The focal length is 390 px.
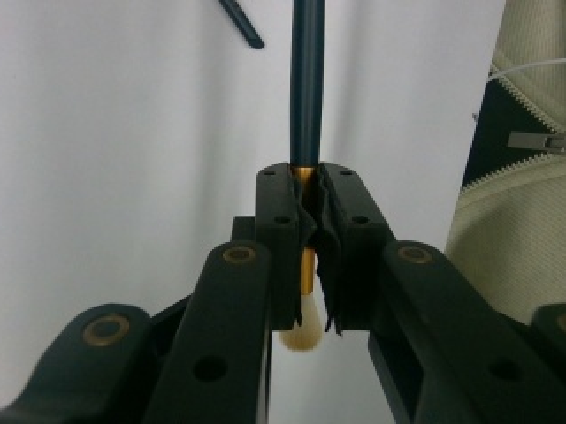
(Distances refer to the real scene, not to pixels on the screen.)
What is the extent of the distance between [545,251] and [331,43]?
0.147 m

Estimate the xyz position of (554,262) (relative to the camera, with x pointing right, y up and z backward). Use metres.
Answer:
(0.135, -0.025, -0.191)

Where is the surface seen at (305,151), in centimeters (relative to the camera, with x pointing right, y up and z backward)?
(0.5, 1.5, -9.4)

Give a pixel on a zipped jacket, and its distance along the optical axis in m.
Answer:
(558,212), 0.188 m

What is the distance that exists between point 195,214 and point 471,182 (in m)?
0.149

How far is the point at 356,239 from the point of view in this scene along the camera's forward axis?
78 mm

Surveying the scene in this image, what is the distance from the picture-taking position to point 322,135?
0.166 meters

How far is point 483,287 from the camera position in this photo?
221 mm

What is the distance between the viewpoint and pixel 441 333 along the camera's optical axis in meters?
0.055

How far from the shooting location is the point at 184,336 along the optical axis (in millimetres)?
54

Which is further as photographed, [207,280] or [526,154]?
[526,154]

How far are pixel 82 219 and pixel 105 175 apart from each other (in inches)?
0.81

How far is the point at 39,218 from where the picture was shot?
6.03 inches

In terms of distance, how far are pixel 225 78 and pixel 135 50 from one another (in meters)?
0.037

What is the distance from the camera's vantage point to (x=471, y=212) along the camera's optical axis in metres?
0.217

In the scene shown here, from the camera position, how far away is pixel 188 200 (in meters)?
0.161

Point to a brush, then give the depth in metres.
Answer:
[306, 87], 0.090 metres

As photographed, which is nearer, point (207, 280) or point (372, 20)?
point (207, 280)

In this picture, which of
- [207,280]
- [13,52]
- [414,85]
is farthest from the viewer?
[414,85]
